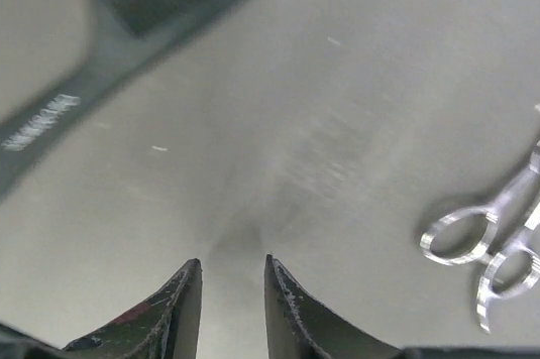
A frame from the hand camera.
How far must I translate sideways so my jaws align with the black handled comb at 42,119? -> Left 68 mm.
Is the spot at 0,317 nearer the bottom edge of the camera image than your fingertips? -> Yes.
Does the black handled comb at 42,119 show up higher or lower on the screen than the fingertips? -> Higher.
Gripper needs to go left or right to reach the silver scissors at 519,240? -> Right.
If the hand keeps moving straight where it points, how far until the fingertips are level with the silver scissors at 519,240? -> About 16 mm.
